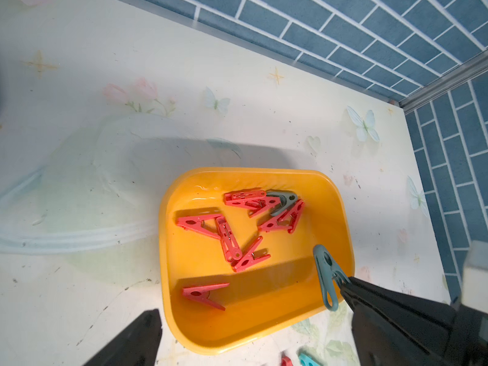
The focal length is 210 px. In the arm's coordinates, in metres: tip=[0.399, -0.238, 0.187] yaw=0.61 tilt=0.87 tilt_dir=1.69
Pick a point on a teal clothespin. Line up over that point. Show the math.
Teal clothespin: pixel (331, 272)
Where the gripper would land: (184, 277)
Error right in the picture ≈ 0.142 m
Error up in the picture ≈ 0.006 m
Picture right, in the arm's axes = (cos(yaw), sin(yaw)) = (cos(0.61), sin(0.61)) = (0.820, 0.573)
Picture up, in the arm's axes = (-sin(yaw), cos(yaw)) = (-0.573, 0.820)
Move = error right · picture right + error up · picture up = 0.142 · (0.820, 0.573) + 0.006 · (-0.573, 0.820) = (0.113, 0.086) m
Goal = tip + move = (0.399, -0.238) + (0.113, 0.086) = (0.512, -0.152) m
Length of the move = √(0.113² + 0.086²) = 0.142 m
Lined up before the move (within 0.02 m)? 0.142 ≥ 0.02, so no
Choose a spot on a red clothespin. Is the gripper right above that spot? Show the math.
Red clothespin: pixel (198, 293)
Where the gripper would land: (184, 277)
Error right in the picture ≈ 0.017 m
Error up in the picture ≈ -0.018 m
Picture right, in the arm's axes = (cos(yaw), sin(yaw)) = (cos(0.61), sin(0.61)) = (0.820, 0.573)
Picture up, in the arm's axes = (-sin(yaw), cos(yaw)) = (-0.573, 0.820)
Move = error right · picture right + error up · picture up = 0.017 · (0.820, 0.573) + (-0.018) · (-0.573, 0.820) = (0.024, -0.005) m
Goal = tip + move = (0.399, -0.238) + (0.024, -0.005) = (0.423, -0.243) m
Length of the move = √(0.024² + (-0.005)²) = 0.025 m
Lined up (within 0.02 m)? 0.025 ≥ 0.02, so no
